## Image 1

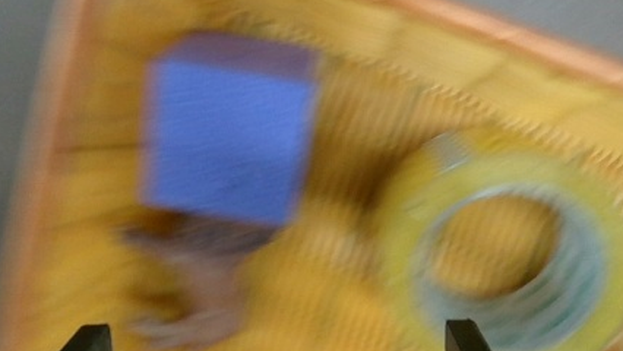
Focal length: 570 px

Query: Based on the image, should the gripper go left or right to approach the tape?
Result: right
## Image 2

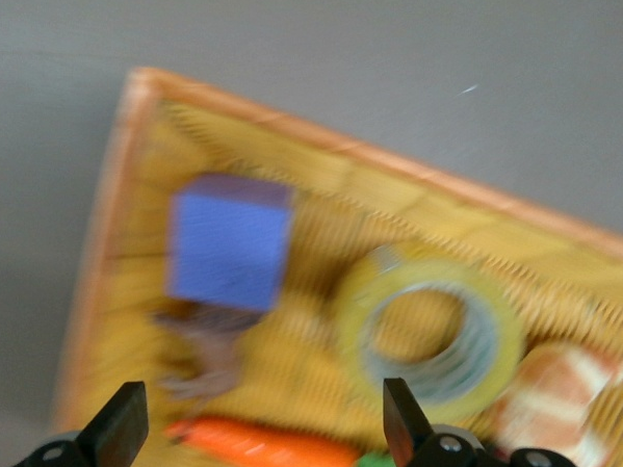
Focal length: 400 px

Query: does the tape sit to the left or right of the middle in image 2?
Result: right
